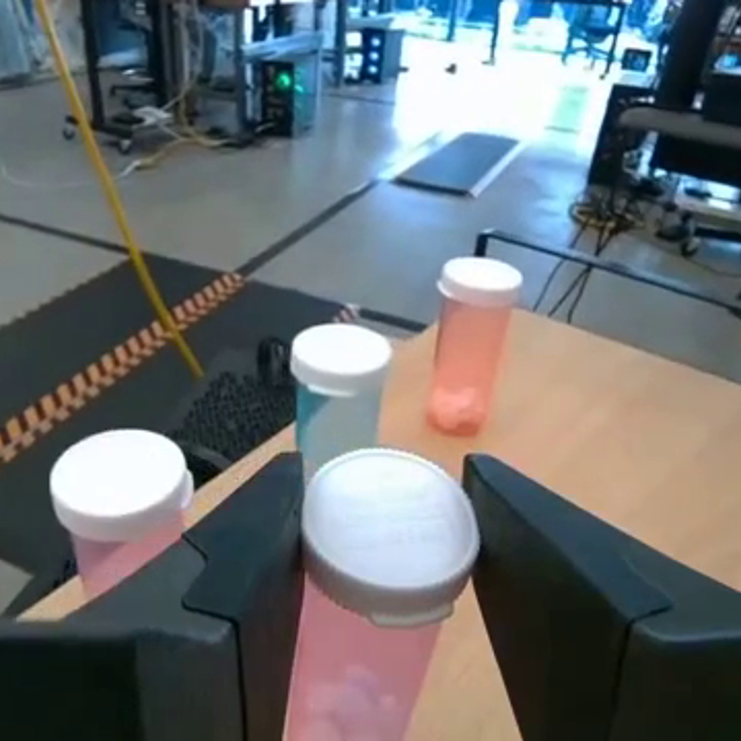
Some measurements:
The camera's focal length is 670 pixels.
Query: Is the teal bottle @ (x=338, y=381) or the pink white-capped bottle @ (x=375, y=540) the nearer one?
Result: The pink white-capped bottle
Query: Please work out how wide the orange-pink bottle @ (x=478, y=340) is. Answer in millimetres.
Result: Around 24 mm
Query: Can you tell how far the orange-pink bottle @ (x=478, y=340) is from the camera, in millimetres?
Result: Around 231 mm
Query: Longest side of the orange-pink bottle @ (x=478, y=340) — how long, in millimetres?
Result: Around 65 mm
